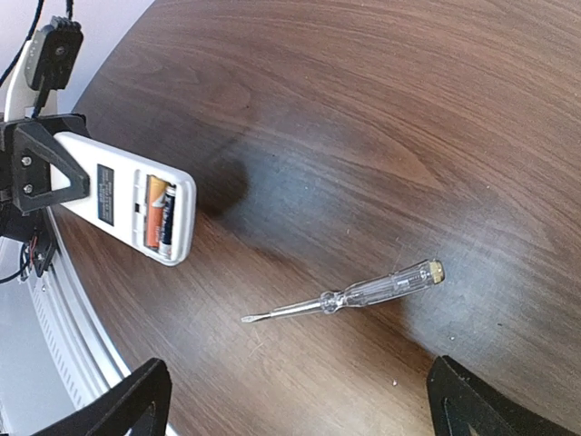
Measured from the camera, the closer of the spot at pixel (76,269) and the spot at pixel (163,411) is the spot at pixel (163,411).
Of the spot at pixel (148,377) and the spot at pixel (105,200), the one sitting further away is the spot at pixel (105,200).
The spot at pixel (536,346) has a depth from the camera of 12.8 centimeters.
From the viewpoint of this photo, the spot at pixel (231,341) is 20.4 centimeters away.
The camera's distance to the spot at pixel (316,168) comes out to 21.6 centimeters.
